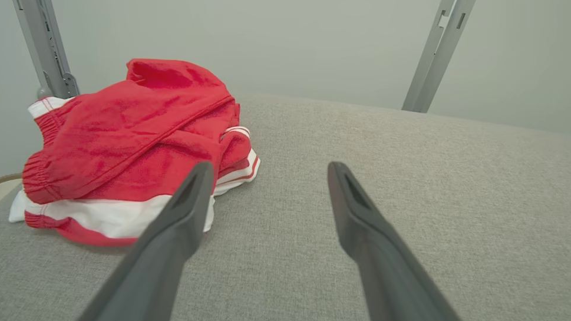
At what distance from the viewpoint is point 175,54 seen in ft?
2.480

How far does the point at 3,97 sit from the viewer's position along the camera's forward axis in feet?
1.810

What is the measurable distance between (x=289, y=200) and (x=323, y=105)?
0.257 meters

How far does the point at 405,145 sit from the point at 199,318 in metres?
0.321

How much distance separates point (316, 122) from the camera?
1.372ft

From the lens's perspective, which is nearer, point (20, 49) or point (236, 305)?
point (236, 305)

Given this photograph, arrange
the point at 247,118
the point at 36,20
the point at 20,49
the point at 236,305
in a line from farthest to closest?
the point at 36,20, the point at 20,49, the point at 247,118, the point at 236,305

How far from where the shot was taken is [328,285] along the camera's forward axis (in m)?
0.223

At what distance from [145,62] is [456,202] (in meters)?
0.352

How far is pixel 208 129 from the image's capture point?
255 millimetres

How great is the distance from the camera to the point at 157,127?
9.35 inches

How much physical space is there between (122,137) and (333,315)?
20.9cm

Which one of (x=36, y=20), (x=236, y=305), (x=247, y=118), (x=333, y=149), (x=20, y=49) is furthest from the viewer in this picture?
(x=36, y=20)

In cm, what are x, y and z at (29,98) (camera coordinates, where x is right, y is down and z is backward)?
(-61.4, -15.1, -62.7)

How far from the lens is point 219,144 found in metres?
0.229

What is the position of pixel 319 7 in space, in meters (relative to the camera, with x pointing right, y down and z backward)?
(0.081, -0.367, -0.691)

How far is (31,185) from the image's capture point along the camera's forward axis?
0.183 metres

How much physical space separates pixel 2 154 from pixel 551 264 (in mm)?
904

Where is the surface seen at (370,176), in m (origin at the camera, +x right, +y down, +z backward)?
(0.094, 0.017, -0.327)

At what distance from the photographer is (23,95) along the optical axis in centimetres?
60.6

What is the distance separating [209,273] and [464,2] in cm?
80.2

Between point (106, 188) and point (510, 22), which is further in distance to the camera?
point (510, 22)

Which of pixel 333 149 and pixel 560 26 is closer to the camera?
pixel 333 149
